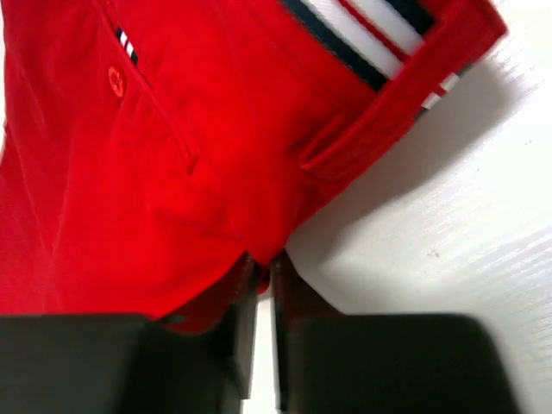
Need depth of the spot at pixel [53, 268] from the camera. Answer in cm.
About 24.0 cm
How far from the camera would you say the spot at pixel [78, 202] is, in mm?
About 210 mm
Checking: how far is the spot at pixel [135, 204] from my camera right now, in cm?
About 17.8 cm
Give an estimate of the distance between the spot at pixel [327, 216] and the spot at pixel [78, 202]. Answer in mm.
About 158 mm
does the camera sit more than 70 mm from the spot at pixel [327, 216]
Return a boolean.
True
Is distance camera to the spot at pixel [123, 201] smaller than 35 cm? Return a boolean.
True
